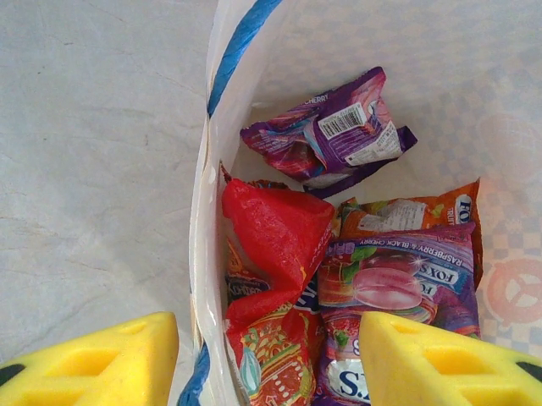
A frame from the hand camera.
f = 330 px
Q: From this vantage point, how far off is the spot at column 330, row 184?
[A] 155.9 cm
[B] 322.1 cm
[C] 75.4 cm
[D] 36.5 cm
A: [D] 36.5 cm
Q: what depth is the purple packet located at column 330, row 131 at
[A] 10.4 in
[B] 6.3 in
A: [A] 10.4 in
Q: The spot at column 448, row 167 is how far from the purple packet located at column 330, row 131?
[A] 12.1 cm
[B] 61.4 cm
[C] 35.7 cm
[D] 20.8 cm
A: [A] 12.1 cm
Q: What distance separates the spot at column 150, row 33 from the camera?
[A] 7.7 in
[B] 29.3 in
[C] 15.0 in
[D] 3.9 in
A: [C] 15.0 in
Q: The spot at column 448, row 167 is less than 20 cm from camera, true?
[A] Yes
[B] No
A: [B] No
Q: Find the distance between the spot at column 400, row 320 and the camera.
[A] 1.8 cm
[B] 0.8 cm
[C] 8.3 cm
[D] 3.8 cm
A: [C] 8.3 cm
